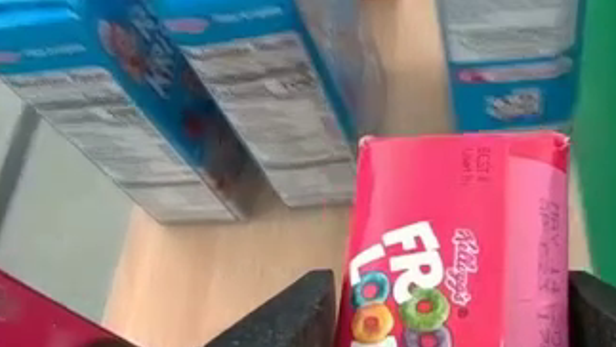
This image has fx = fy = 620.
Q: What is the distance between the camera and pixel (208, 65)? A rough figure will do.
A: Roughly 19 cm.
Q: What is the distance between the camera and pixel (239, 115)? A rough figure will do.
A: Roughly 21 cm.
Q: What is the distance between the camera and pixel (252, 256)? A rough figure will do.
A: Roughly 26 cm.
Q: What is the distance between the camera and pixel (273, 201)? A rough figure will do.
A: Roughly 27 cm.
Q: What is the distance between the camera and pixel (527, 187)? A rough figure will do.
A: Roughly 10 cm.
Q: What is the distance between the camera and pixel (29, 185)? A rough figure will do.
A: Roughly 176 cm.
